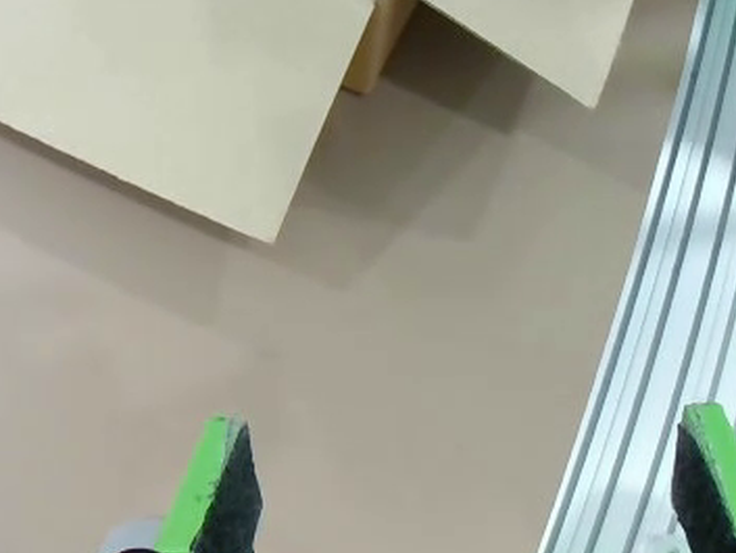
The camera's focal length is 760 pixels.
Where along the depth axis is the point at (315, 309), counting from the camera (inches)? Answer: 16.0 in.
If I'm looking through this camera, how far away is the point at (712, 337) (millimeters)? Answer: 569 mm.
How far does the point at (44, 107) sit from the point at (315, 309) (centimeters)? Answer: 18.0 cm.
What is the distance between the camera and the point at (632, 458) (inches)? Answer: 21.3 in.
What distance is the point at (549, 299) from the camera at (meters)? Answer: 0.416 m.
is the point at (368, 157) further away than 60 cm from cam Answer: No.
